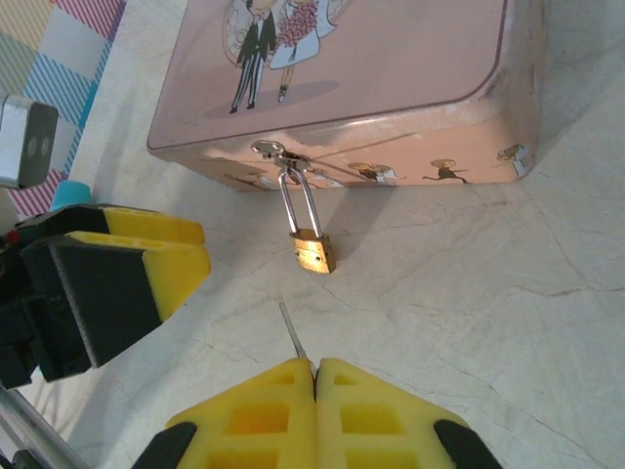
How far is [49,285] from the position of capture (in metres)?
0.160

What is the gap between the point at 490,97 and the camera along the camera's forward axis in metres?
0.139

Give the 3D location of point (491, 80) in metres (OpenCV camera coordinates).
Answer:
(0.066, -0.056, 0.137)

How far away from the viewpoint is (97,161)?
1.784 feet

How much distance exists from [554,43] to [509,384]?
7.25 inches

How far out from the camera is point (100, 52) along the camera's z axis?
695 millimetres

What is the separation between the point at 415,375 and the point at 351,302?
5.8 cm

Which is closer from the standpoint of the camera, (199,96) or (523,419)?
(523,419)

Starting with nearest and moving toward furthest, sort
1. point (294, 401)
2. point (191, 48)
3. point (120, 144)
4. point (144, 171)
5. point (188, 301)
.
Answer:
point (294, 401) → point (191, 48) → point (188, 301) → point (144, 171) → point (120, 144)

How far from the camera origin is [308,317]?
0.858 feet

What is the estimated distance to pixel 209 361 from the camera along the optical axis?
0.308 m

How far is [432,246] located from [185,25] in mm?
246

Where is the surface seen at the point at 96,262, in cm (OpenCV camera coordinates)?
(-8.9, 1.1, 16.1)

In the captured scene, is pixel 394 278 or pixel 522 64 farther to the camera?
pixel 394 278

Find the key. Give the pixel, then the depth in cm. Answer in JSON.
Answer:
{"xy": [291, 332], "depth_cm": 26.0}

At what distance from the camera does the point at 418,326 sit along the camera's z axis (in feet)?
0.707

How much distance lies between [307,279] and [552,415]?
0.157m

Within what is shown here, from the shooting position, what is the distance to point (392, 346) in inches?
8.73
